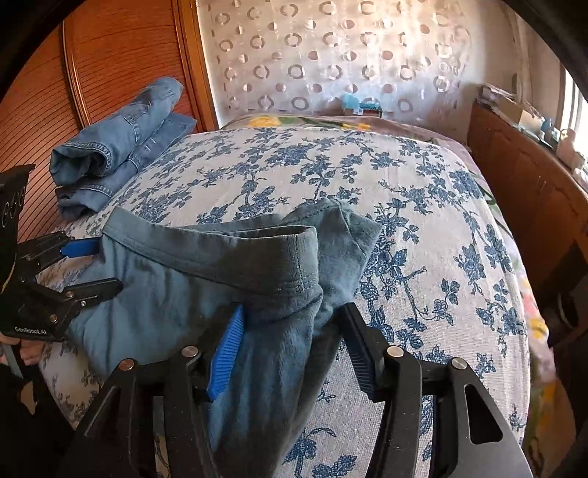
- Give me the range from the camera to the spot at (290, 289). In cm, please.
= 11.4
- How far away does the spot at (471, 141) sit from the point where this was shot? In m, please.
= 1.333
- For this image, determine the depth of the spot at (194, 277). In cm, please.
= 13.7
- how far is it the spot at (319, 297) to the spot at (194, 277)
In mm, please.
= 81
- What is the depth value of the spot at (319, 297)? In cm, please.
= 11.5
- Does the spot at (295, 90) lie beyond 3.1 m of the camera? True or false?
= False
